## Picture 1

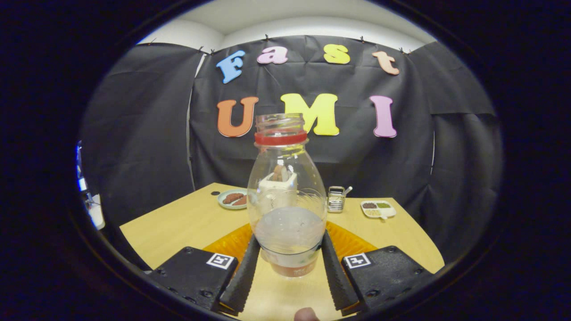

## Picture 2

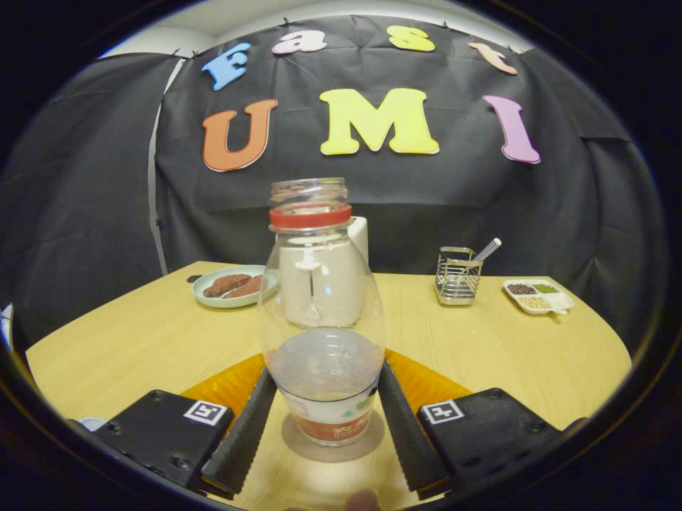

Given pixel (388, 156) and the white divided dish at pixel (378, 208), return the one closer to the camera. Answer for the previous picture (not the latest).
The white divided dish at pixel (378, 208) sits closer.
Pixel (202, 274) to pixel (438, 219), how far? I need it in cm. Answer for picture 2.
I get 69.5 centimeters.
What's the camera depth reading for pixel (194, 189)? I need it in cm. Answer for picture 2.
About 74.8 centimeters from the camera.
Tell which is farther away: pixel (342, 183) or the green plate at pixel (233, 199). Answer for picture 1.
That would be pixel (342, 183).
